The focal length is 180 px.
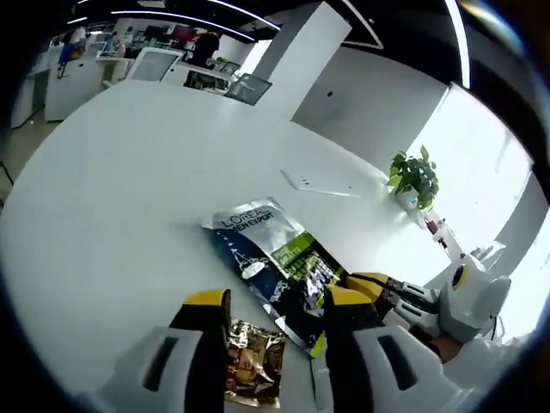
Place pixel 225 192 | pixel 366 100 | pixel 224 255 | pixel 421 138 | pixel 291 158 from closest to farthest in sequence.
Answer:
pixel 224 255 → pixel 225 192 → pixel 291 158 → pixel 421 138 → pixel 366 100

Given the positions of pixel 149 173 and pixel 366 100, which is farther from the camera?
pixel 366 100

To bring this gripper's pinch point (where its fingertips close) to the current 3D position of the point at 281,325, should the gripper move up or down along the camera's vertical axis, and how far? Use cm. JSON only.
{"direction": "down", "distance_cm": 4.2}

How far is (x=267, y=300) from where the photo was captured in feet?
0.434

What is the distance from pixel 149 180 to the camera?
0.156 metres

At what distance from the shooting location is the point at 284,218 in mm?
226

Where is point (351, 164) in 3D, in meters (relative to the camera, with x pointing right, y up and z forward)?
(0.341, 0.198, 0.793)

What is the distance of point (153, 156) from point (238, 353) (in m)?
0.229

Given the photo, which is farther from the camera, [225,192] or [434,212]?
[434,212]

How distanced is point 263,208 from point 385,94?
3.031 meters

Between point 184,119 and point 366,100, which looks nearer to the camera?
point 184,119

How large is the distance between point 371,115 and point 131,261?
9.915 feet

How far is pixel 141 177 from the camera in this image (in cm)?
15.3

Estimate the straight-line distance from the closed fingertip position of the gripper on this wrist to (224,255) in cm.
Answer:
4.8

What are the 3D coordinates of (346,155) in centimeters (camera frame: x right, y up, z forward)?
(39.6, 29.9, 97.5)

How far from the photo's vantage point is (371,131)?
2299mm

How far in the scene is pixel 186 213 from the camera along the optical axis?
15.6 centimetres

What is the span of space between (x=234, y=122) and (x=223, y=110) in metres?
0.096

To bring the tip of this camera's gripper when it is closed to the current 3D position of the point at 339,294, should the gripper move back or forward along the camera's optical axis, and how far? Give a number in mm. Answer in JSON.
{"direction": "back", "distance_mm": 35}

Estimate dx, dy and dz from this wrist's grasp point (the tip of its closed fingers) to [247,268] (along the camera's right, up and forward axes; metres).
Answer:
(-0.023, -0.001, 0.022)

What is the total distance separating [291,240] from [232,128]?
0.992ft

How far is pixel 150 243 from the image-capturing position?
0.116 m

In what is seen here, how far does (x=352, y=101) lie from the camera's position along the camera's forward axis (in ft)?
8.052

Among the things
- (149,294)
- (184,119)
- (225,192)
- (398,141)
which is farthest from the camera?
(398,141)

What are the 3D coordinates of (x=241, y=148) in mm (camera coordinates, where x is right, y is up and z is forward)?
(-69, 107, 317)

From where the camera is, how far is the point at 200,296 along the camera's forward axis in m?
0.088

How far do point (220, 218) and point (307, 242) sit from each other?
10.2cm
